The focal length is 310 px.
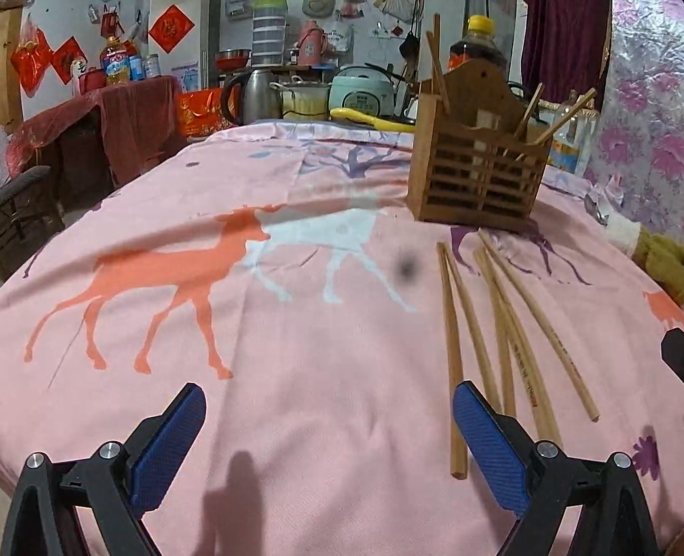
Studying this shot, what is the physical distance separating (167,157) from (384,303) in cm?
216.9

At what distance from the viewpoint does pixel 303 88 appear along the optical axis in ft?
2.849

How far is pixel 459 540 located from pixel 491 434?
0.210 ft

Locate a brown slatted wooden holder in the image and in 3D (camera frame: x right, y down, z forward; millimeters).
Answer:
(476, 168), at (139, -115, 285)

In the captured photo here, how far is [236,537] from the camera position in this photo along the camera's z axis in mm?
85

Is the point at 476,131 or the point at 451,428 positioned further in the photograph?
the point at 476,131

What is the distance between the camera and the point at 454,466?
0.121 metres

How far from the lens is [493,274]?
0.829 feet

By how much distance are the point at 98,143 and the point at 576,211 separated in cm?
201.7

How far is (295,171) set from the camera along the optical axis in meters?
0.410

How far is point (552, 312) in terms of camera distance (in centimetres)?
21.9

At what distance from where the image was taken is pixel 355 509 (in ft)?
0.335

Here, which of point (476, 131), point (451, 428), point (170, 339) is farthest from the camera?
point (476, 131)

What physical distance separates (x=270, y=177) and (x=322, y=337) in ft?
0.921

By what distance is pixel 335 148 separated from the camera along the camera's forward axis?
539mm

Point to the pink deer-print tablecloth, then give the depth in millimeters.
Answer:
[278,409], 141 millimeters

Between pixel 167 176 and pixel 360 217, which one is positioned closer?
pixel 360 217

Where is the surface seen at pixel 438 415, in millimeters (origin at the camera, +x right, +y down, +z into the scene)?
(51, 71, 145)

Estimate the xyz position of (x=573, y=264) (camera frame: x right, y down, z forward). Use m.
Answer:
(0.274, -0.021, 0.288)
